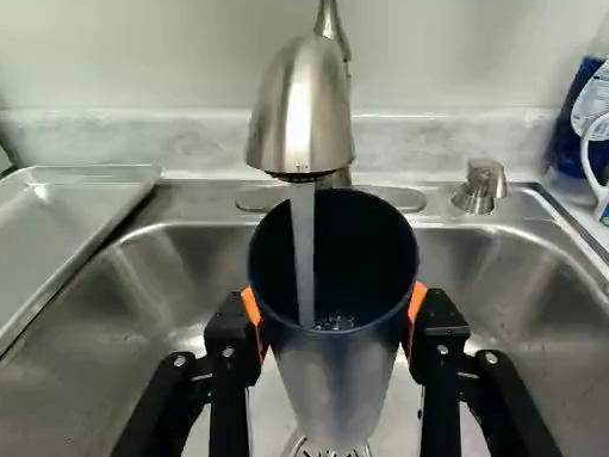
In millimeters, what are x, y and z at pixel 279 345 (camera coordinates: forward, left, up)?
(119, 10, -48)

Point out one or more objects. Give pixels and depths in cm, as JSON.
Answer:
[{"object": "faucet", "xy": [304, 115], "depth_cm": 12.5}, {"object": "tray", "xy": [30, 245], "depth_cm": 37.0}, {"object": "cup", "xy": [341, 370], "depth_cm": 11.2}]

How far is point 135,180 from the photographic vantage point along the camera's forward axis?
1.503 ft

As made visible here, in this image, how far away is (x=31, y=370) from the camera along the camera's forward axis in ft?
0.890

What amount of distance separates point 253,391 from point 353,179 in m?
0.346

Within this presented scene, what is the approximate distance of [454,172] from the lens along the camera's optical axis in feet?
1.394

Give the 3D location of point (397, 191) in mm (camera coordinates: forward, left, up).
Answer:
(402, -135, 53)

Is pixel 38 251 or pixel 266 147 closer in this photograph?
pixel 266 147

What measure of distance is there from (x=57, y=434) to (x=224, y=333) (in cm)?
30.5

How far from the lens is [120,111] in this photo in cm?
44.6

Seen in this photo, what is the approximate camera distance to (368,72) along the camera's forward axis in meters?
0.386

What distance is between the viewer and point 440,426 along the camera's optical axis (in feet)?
0.296

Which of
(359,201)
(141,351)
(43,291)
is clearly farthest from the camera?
(141,351)

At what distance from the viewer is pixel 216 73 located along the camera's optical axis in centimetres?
41.1

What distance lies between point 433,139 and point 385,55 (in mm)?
133

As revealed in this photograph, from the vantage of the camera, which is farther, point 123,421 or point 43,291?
point 123,421

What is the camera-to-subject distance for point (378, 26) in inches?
13.86

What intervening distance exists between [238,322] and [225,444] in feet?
0.145
